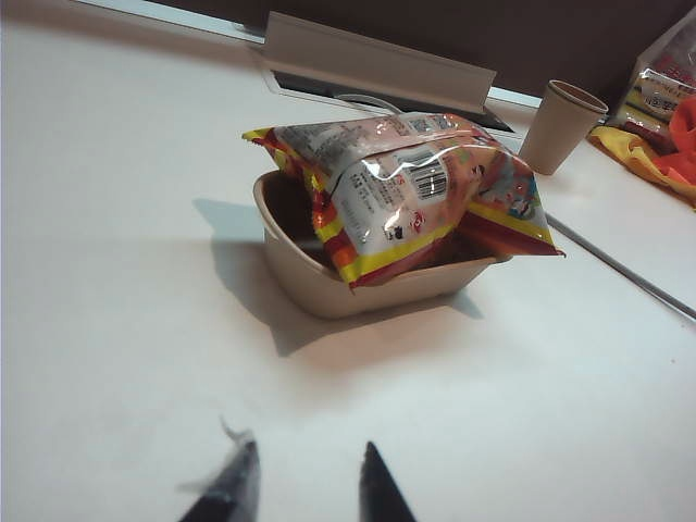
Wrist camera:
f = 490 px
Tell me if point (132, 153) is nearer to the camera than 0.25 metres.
No
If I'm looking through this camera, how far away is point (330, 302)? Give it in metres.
Around 0.282 metres.
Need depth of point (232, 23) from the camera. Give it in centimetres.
63.7 centimetres.
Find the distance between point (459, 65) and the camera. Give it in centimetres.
73.8 centimetres.
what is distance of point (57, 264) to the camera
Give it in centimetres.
About 26.7 centimetres.
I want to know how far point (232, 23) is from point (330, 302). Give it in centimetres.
They're about 50.6 centimetres apart.
